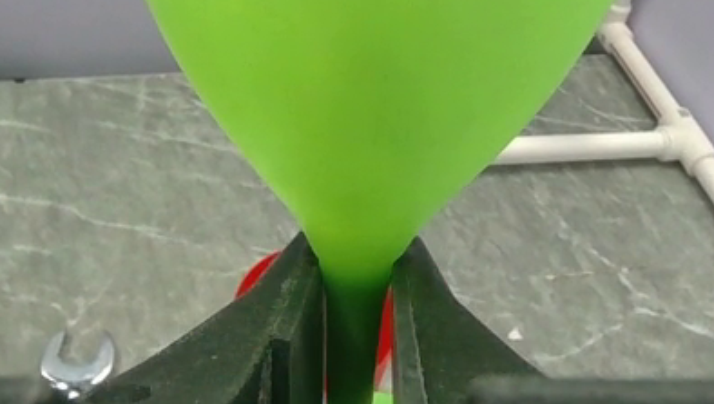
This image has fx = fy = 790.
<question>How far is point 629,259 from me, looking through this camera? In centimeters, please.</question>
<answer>about 66.6 centimeters</answer>
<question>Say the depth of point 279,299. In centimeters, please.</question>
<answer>about 11.0 centimeters</answer>
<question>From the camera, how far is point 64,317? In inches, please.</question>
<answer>about 22.1 inches</answer>
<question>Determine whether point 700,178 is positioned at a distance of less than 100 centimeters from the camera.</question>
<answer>yes</answer>
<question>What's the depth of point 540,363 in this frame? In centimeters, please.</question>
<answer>about 58.6 centimeters</answer>
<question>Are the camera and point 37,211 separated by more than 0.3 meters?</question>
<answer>yes</answer>
